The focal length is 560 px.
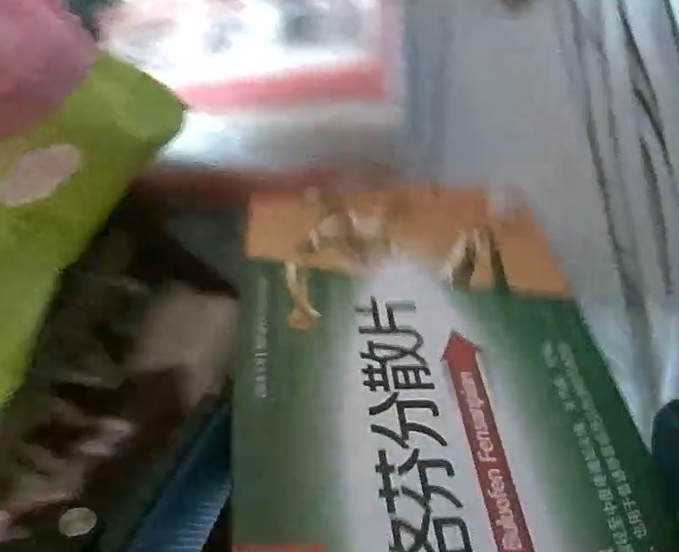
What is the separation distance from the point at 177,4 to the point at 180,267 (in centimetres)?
10.0

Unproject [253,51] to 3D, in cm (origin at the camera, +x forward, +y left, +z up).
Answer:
(17.7, 3.1, 7.3)

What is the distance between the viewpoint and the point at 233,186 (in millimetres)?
188

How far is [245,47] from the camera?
0.18 m

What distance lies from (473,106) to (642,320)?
0.332ft

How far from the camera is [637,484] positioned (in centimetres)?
9.2

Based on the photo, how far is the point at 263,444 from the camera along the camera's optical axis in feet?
0.34

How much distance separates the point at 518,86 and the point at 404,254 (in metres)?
0.10

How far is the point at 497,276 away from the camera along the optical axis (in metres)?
0.14

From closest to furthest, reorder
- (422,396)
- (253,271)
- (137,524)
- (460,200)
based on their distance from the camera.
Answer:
1. (137,524)
2. (422,396)
3. (253,271)
4. (460,200)

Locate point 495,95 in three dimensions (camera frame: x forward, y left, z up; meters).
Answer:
(0.201, -0.058, 0.069)

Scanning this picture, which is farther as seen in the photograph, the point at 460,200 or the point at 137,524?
the point at 460,200

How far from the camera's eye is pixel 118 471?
5.57 inches

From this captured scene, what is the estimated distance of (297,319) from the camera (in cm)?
12.8

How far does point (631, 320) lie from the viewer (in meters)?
0.16

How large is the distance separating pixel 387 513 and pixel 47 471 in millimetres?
104

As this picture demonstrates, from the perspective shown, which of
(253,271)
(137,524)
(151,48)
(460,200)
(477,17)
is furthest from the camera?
(477,17)

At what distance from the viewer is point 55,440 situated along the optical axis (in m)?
0.14

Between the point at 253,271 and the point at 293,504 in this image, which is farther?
the point at 253,271

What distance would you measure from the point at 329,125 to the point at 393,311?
0.08 m

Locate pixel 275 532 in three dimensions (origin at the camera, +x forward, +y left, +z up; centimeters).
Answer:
(8.8, 1.2, -4.3)

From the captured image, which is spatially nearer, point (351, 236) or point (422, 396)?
point (422, 396)
